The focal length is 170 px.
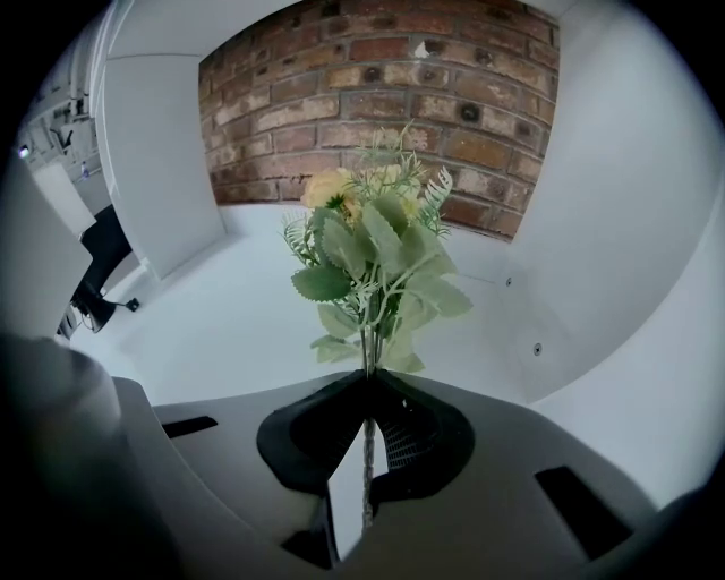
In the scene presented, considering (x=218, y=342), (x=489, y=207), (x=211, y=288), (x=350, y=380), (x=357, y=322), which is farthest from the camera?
(x=489, y=207)

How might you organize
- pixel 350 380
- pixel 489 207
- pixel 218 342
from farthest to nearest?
pixel 489 207 → pixel 218 342 → pixel 350 380

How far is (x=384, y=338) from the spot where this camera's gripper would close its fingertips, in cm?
2.7

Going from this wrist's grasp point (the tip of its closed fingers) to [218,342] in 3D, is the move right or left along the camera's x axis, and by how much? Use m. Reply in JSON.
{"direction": "left", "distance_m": 0.185}

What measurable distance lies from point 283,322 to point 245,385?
0.289 ft

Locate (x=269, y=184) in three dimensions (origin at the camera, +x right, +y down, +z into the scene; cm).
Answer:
(-26.0, -27.3, 36.4)

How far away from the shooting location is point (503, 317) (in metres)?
0.23

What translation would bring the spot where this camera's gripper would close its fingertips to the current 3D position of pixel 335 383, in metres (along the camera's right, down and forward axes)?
(-0.012, -0.001, -0.020)

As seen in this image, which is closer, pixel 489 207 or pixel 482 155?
pixel 482 155

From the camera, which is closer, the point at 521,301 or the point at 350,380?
the point at 350,380

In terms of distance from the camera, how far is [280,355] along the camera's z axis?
0.562 ft

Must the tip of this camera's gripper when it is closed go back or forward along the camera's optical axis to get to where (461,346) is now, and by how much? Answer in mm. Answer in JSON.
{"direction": "forward", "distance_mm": 85}

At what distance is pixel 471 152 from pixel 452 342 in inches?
12.44

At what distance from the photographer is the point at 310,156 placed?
0.30 metres

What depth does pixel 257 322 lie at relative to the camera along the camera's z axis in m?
0.20

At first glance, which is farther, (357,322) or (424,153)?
(424,153)

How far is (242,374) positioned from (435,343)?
22.2 centimetres

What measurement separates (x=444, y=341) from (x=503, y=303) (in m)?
0.15

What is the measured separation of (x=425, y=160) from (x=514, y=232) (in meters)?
0.23

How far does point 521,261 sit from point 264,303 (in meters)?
0.40

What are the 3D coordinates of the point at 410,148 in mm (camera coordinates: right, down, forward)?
(74, -253, 253)

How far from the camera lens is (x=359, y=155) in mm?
282

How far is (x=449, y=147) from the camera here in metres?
0.23

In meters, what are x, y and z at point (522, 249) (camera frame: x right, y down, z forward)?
(0.244, -0.063, 0.215)

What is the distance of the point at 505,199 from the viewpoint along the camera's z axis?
252mm

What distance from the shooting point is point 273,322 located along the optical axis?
202 mm

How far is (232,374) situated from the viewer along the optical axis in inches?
5.75
